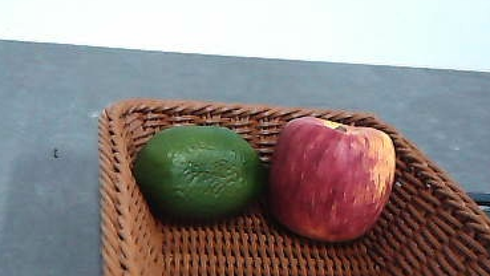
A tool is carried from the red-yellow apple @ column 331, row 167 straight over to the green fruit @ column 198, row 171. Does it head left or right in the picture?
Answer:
left
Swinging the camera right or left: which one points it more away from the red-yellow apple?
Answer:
left
